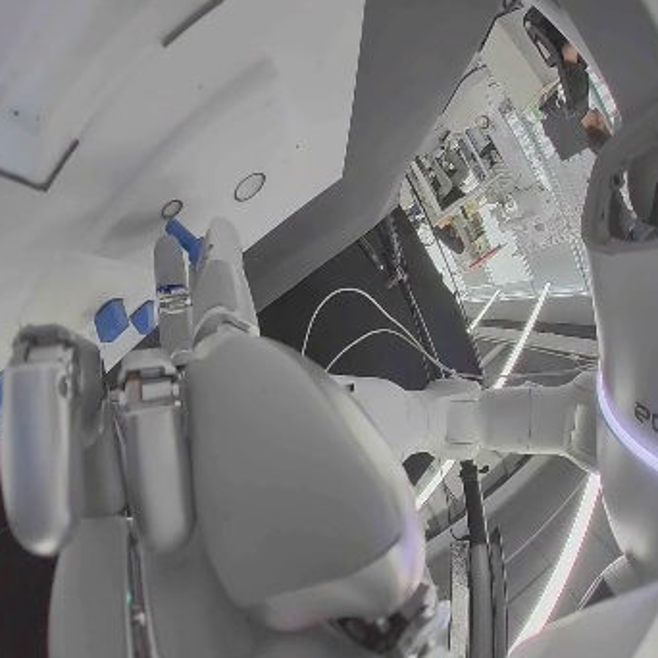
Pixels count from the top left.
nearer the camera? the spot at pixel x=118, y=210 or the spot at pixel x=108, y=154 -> the spot at pixel x=108, y=154
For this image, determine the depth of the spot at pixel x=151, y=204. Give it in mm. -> 98 mm
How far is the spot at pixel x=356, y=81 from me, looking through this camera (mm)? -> 131 mm
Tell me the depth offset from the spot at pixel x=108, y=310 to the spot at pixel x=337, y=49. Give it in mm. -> -30 mm
